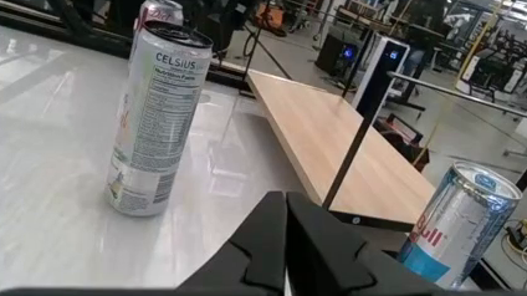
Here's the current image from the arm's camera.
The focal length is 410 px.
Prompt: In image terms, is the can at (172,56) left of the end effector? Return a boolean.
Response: true

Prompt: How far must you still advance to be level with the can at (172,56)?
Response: 192 millimetres

